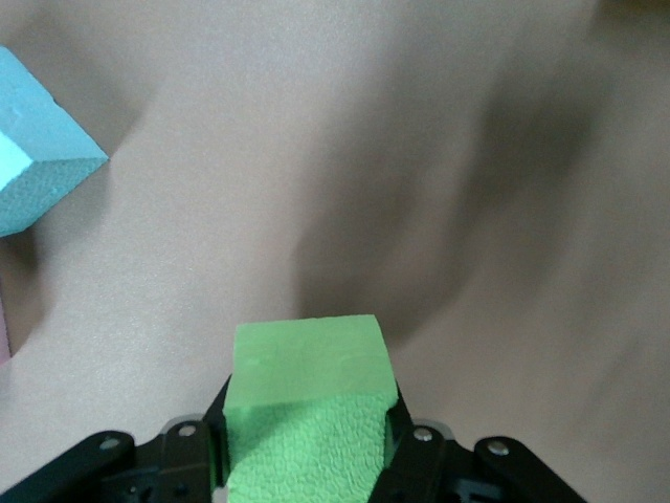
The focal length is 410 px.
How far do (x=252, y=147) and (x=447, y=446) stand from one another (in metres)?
0.16

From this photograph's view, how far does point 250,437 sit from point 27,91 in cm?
16.8

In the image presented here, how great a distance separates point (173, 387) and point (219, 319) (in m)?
0.05

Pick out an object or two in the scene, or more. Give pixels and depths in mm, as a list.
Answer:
- green block (305,403): 129 mm

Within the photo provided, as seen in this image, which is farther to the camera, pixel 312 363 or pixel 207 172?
pixel 207 172

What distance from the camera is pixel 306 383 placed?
0.443 ft

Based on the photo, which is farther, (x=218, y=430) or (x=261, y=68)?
(x=261, y=68)

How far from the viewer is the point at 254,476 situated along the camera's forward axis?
130 mm

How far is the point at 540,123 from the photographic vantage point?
21.0 centimetres

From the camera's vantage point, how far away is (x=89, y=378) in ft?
0.73

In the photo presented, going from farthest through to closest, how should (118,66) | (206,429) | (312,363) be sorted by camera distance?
(118,66) > (312,363) > (206,429)

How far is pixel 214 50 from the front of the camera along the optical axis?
0.19m

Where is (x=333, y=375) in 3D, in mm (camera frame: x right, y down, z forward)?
(-2, 41, 138)

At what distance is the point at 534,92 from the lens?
20.5 centimetres

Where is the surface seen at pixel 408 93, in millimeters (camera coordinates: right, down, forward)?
(35, -81, 201)

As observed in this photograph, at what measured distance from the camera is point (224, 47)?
188 millimetres

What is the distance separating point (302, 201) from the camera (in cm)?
21.0

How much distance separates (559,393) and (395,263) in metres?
0.14
